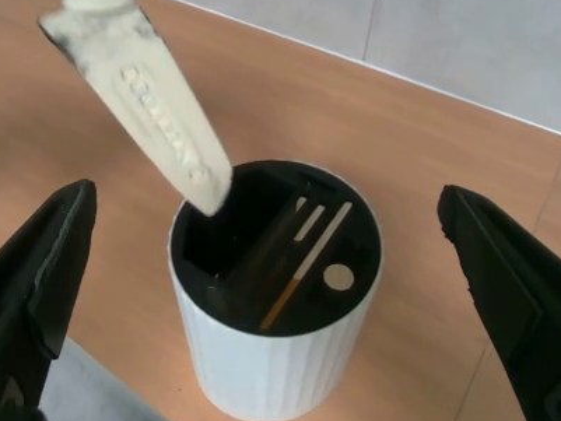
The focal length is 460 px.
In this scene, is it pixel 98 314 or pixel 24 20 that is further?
pixel 24 20

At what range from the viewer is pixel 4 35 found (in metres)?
0.839

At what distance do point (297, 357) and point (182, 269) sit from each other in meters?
0.098

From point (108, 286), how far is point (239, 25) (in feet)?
1.762

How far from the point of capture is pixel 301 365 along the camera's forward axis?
327 mm

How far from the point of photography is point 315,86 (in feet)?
2.361

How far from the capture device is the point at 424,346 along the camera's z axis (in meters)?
0.456

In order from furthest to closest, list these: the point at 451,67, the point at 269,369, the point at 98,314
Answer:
the point at 451,67 → the point at 98,314 → the point at 269,369

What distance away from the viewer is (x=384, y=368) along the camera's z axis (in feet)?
1.448

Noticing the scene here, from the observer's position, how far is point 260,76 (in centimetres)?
73.7

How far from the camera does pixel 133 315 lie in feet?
1.536

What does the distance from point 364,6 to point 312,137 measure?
0.201 meters

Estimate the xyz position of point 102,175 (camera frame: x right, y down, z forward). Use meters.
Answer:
(-0.238, -0.047, 0.595)

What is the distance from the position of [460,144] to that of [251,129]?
283 millimetres

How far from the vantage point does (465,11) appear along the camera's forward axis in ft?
1.936

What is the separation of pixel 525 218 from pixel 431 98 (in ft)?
0.756

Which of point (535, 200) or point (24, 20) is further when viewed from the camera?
point (24, 20)

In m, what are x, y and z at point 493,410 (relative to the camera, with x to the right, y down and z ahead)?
(0.185, 0.175, 0.421)

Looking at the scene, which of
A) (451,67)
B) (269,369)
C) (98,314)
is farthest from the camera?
(451,67)

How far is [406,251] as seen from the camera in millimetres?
524

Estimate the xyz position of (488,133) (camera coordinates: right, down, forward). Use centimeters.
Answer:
(28.0, -10.4, 64.7)

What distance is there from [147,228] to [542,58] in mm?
517
